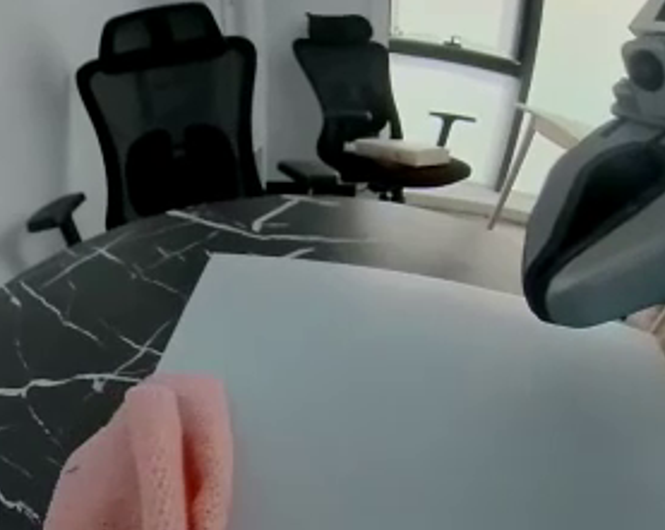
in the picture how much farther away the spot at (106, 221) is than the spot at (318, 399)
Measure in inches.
33.2
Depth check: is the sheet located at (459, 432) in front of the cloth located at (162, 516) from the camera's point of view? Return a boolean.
false
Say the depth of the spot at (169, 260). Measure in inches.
13.5
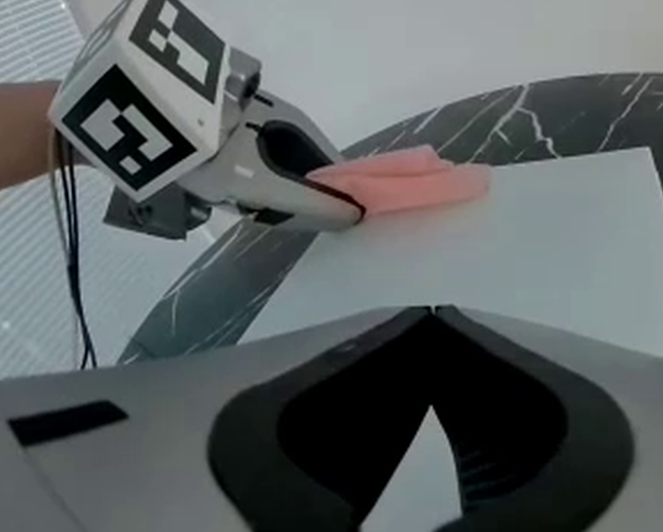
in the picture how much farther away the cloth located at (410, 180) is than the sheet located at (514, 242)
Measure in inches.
2.1
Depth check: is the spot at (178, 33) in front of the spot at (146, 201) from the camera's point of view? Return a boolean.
true
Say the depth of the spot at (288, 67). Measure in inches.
33.6
